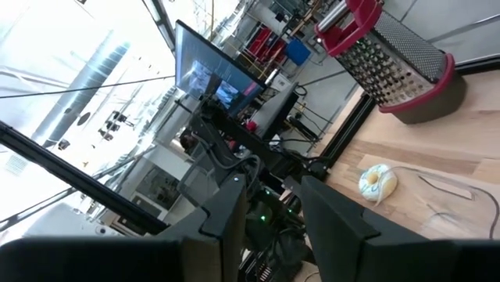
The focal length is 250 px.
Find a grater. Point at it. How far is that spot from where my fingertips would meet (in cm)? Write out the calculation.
Where the fingertips would meet: pixel (275, 185), depth ≈ 10.9 cm
Grater: pixel (401, 70), depth ≈ 47.7 cm
Ahead = object depth − fingertip depth = 47.7 − 10.9 = 36.8 cm
Right of the fingertips ≈ 27.7 cm
Down from the fingertips ≈ -15.5 cm
Distance = √(ahead² + right² + down²) = √(36.8² + 27.7² + (-15.5)²) = 48.6 cm
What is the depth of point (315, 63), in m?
5.554
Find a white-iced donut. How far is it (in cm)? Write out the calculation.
Position in the image: (370, 183)
Opposite edges: (361, 195), (391, 172)
Span in pixels = √((391 − 361)² + (195 − 172)²) = 38 px
Actual span ≈ 7.6 cm
Distance from the camera = focal length × actual span ÷ span in pixels = 250 × 7.6 ÷ 38 = 50.0 cm
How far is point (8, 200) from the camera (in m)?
3.341
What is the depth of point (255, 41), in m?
5.218
